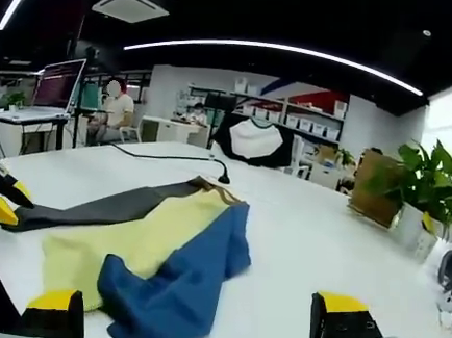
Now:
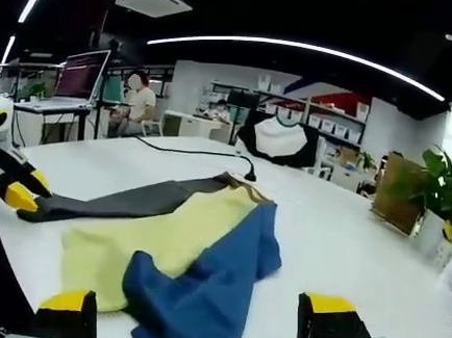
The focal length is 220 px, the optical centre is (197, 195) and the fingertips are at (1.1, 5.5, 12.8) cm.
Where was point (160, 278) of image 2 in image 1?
[132, 278]
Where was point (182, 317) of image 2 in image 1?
[153, 315]
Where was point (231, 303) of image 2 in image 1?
[200, 300]
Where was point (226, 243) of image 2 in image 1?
[195, 245]
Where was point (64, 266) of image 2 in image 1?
[45, 271]
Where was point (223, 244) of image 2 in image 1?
[192, 246]
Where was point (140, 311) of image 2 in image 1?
[113, 310]
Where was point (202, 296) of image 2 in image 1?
[171, 295]
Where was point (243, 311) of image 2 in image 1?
[211, 308]
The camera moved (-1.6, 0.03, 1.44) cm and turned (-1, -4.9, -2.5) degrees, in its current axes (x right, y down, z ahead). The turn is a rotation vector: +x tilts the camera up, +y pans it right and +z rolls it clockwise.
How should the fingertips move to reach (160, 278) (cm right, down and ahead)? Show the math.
In image 1: (132, 278)
Lens distortion: too large to triangulate
Depth ≈ 17.8 cm
Right of the camera ≈ -3.2 cm
Down from the camera ≈ 7.1 cm
From the fingertips = (right, down, depth) − fingertips = (-3.2, 7.1, 17.8) − (1.1, 5.5, 12.8) = (-4.3, 1.6, 5.0) cm
Between the fingers? no
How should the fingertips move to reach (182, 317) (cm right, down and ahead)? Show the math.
In image 1: (153, 315)
Lens distortion: too large to triangulate
Depth ≈ 15.1 cm
Right of the camera ≈ -1.2 cm
Down from the camera ≈ 9.4 cm
From the fingertips = (right, down, depth) − fingertips = (-1.2, 9.4, 15.1) − (1.1, 5.5, 12.8) = (-2.3, 3.9, 2.3) cm
Between the fingers? no
